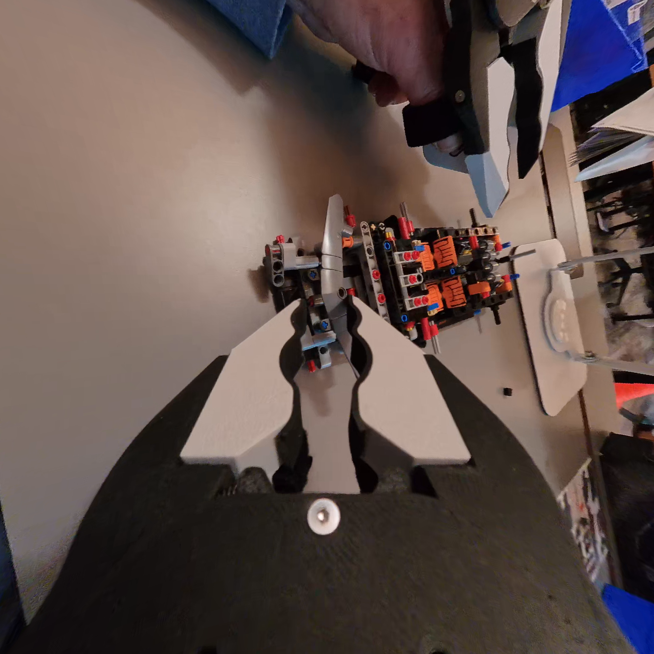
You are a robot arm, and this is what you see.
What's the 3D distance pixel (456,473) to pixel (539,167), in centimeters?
~54.5 centimetres.
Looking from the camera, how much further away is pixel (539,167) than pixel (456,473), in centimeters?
~36.2 centimetres.
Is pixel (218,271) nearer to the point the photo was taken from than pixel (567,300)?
Yes.
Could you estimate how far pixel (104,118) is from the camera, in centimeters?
~13.4 centimetres.
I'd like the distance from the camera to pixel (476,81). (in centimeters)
~14.1 centimetres.
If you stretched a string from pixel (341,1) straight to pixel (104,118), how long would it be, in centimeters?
~13.8 centimetres.
